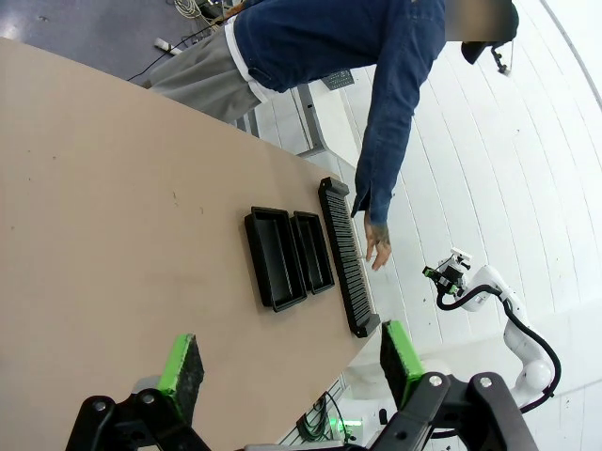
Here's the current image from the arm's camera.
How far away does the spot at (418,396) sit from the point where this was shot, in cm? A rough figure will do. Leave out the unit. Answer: 9
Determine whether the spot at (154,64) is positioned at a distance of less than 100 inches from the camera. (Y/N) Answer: Y
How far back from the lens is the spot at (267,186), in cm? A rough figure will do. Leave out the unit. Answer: 71
